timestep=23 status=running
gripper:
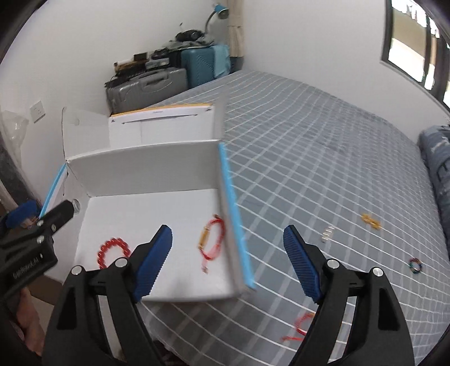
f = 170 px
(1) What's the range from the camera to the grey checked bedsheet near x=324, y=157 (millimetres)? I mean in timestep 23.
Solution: about 505 mm
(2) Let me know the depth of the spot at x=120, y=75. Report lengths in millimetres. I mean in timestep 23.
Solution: about 654 mm
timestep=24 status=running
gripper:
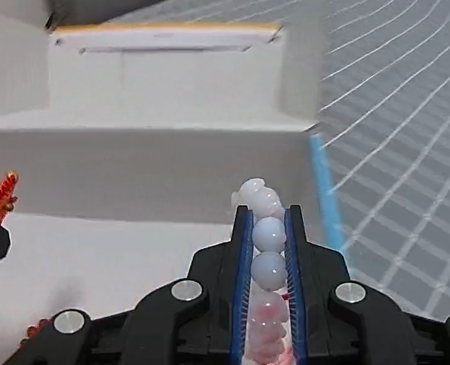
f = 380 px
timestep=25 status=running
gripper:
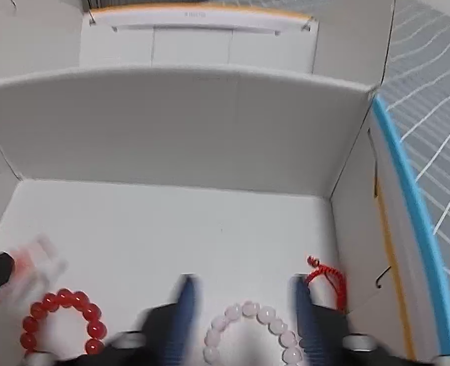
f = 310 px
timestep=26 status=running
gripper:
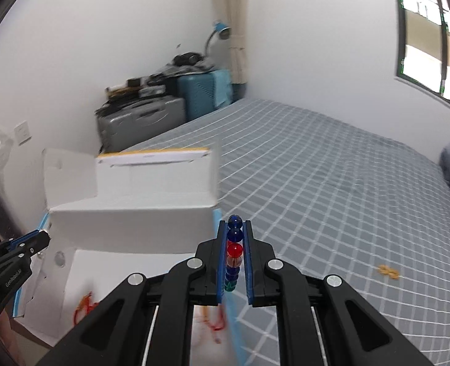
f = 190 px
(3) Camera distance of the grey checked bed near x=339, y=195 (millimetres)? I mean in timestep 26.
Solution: about 509 mm
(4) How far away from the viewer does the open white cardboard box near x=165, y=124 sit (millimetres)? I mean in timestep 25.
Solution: about 227 mm
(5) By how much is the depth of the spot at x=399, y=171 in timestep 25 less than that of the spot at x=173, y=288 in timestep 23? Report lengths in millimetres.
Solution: 80 mm
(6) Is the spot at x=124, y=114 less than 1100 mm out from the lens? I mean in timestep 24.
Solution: yes
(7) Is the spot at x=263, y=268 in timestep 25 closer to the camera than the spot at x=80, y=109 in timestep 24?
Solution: yes
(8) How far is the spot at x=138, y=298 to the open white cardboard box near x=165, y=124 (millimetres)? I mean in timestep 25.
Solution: about 132 mm
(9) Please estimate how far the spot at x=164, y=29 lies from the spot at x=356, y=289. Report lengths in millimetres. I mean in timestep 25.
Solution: about 398 mm
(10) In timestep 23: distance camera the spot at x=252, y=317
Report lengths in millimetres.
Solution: about 200 mm
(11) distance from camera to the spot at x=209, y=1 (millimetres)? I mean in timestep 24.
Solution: about 788 mm
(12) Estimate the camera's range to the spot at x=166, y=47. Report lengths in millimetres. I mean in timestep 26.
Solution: about 919 mm
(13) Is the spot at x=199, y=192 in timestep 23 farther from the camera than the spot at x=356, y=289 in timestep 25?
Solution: yes
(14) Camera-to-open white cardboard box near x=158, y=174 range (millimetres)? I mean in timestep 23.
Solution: about 317 mm
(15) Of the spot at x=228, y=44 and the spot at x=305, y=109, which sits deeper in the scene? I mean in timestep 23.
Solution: the spot at x=228, y=44
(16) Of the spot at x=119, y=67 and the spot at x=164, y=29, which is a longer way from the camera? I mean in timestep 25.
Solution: the spot at x=164, y=29
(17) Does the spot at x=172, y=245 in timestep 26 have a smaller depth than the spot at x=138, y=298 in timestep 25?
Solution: no
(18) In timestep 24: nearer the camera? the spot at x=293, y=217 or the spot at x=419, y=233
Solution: the spot at x=293, y=217
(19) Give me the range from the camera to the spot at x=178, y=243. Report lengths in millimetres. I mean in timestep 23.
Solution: about 281 mm
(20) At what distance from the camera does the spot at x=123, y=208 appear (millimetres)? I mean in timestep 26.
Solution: about 265 mm
